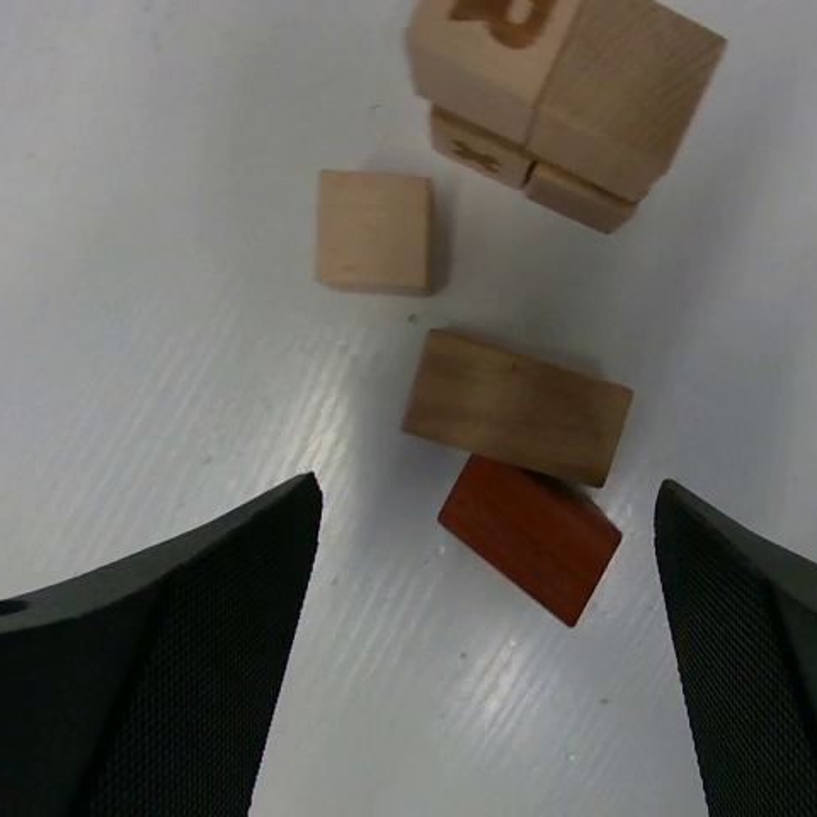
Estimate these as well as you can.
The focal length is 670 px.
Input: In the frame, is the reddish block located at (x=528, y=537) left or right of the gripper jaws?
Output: right
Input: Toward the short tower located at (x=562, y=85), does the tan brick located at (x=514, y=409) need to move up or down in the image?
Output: up
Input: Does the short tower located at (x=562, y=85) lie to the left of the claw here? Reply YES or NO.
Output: NO
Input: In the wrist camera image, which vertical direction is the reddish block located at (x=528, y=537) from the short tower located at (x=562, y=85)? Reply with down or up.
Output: down
